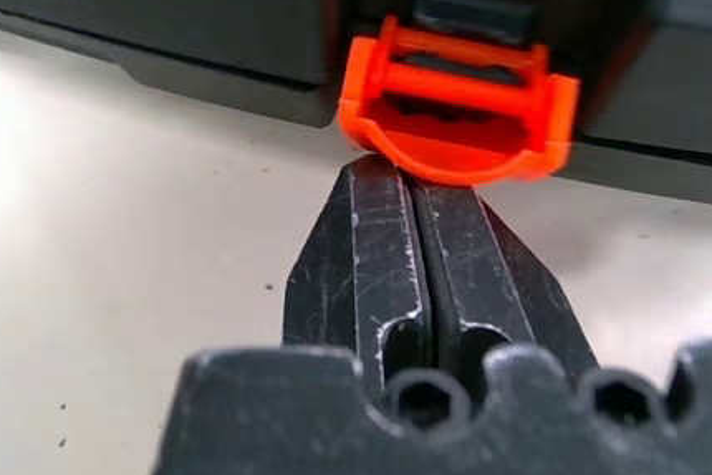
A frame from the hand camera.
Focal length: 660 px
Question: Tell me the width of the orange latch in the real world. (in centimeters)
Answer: 1.7cm.

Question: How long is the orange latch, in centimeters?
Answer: 2.7cm.

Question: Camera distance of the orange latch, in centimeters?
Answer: 8.5cm.

